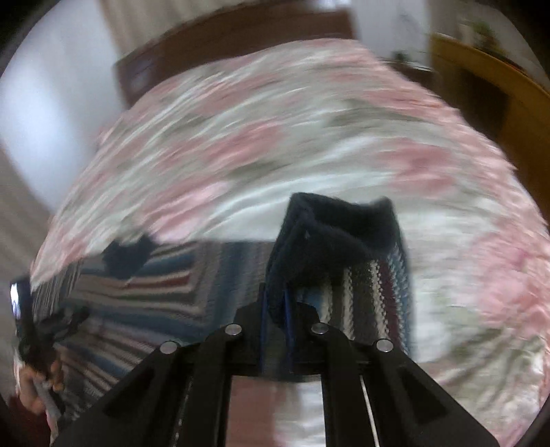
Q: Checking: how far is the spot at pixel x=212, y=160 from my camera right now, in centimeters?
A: I'd say 46.9cm.
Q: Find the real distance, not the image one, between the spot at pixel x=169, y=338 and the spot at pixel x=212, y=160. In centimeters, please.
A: They're about 39.4cm apart.
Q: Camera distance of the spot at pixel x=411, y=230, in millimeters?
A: Estimated at 222mm.
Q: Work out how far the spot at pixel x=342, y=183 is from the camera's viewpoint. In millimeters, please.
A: The spot at pixel x=342, y=183 sits about 296mm away.
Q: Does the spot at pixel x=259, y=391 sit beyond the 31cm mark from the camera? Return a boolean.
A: False
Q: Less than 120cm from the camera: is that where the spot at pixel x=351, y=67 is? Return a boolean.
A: True
